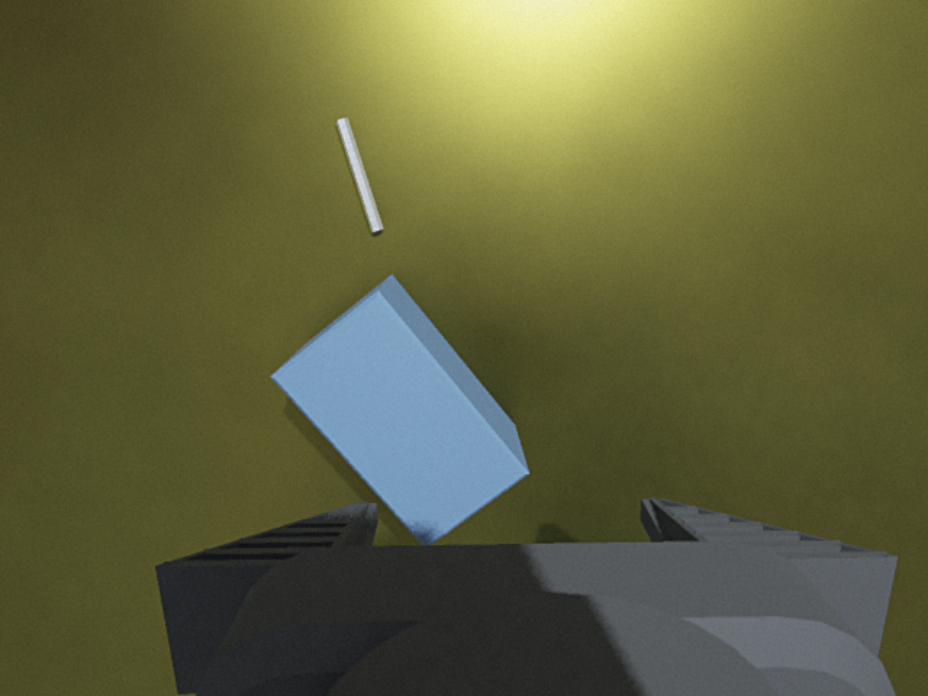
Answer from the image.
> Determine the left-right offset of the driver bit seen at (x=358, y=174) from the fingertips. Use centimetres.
For the fingers to line up with the driver bit seen at (x=358, y=174), the hand should shift 5.2cm to the left.
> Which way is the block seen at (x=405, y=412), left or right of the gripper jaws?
To bring the tool in line with the block seen at (x=405, y=412), nudge it left.
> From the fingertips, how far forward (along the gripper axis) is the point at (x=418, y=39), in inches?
Moving straight along its axis, the tool tip reaches the level of the point at (x=418, y=39) after 3.6in.
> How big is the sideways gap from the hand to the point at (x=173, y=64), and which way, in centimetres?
I need to move sideways to line up with the point at (x=173, y=64), and the move is 11.8cm to the left.
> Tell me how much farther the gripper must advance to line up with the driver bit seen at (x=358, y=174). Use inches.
The remaining forward travel before the fingers are even with the driver bit seen at (x=358, y=174) is 3.3in.
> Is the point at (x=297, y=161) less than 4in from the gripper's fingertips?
No
